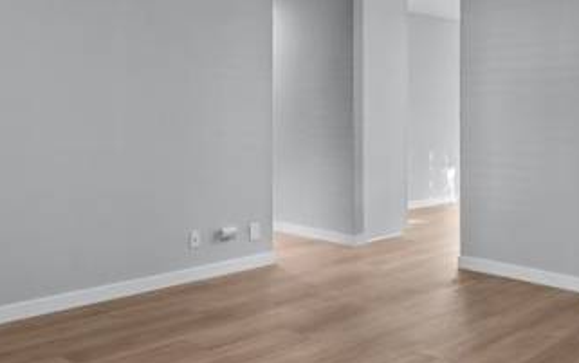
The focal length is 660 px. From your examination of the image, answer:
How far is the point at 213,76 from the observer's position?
494 centimetres

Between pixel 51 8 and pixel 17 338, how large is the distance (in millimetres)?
1949

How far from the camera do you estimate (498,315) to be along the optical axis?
4.01 metres

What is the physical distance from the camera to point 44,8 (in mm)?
4130

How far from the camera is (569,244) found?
14.6 ft

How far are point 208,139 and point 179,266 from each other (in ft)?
3.04

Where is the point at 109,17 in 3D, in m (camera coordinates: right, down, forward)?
(-1.19, -1.11, 4.40)

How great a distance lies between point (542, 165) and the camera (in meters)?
4.52

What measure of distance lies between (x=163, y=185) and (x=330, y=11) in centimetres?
234

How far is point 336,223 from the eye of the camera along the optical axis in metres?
6.09

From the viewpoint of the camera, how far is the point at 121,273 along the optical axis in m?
4.63

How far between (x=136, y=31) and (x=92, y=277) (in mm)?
1646

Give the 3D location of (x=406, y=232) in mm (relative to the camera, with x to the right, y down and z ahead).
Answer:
(1175, 475, 6551)

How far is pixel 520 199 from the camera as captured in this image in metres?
4.68

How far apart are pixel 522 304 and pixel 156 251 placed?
8.14 ft

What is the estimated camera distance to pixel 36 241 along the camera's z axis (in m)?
4.25

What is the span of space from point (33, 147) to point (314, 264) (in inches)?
90.0

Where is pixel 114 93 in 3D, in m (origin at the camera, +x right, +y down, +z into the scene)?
(-1.15, -0.61, 4.48)
